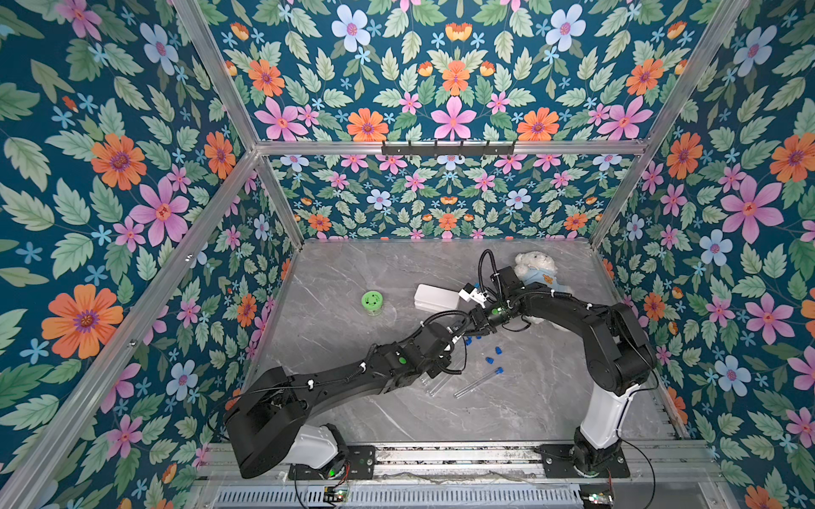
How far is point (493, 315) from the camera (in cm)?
80.6
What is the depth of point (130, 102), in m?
0.585
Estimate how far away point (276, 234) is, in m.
1.130
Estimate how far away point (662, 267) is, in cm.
92.3
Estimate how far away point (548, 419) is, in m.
0.823
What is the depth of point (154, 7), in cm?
63.8
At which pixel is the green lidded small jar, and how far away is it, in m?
(372, 301), 0.993 m
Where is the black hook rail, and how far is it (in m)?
(435, 149), 0.938 m
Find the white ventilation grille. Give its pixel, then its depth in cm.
(468, 496), 71.4 cm
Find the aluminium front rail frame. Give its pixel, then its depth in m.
(709, 465), 0.759 m
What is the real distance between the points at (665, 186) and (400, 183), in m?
0.805
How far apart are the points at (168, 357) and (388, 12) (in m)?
0.906
